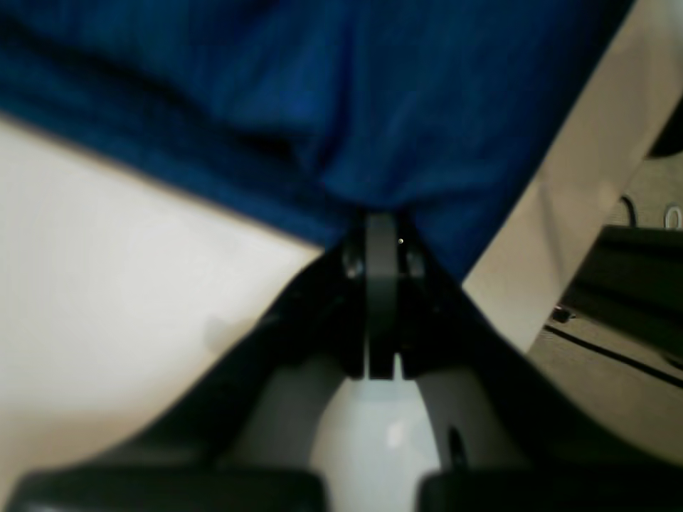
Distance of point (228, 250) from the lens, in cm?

It's about 11.6 cm away.

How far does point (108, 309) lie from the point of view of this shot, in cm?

That's 11.8 cm.

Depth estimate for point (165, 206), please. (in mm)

Roughly 114 mm from the viewpoint.

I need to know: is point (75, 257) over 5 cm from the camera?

yes

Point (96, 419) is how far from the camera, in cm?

Maybe 12.6 cm.

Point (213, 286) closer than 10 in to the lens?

yes

